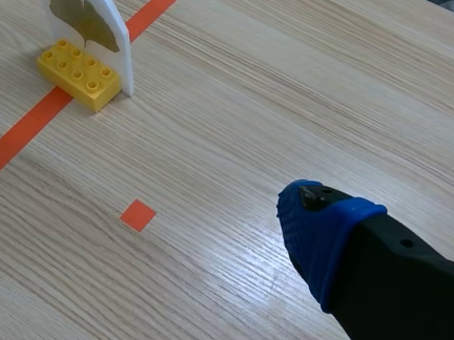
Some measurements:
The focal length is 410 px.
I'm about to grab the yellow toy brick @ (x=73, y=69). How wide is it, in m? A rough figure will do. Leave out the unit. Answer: 0.04
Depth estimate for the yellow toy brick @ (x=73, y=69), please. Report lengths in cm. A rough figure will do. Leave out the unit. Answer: 34
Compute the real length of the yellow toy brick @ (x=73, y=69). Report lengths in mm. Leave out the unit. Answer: 68
